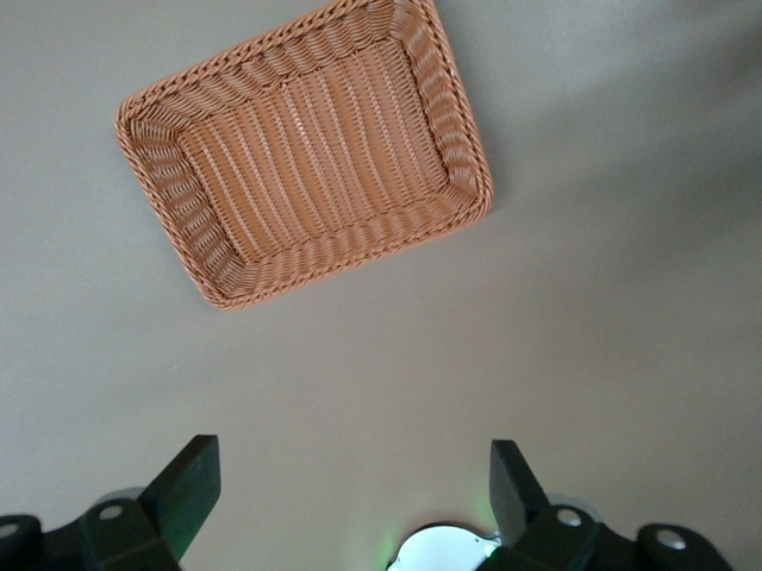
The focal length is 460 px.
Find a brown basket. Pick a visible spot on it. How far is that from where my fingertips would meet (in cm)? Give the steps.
Where the fingertips would meet: pixel (355, 464), depth ~ 16.4 cm
Brown basket: pixel (313, 151), depth ~ 52.4 cm
Ahead = object depth - fingertip depth = 52.4 - 16.4 = 36.0 cm
Right of the fingertips ~ -7.0 cm
Down from the fingertips ~ -22.0 cm
Total distance = sqrt(ahead**2 + right**2 + down**2) = sqrt(36.0**2 + (-7.0)**2 + (-22.0)**2) = 42.8 cm
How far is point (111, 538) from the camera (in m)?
0.097
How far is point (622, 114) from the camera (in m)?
0.507
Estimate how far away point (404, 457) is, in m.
0.657
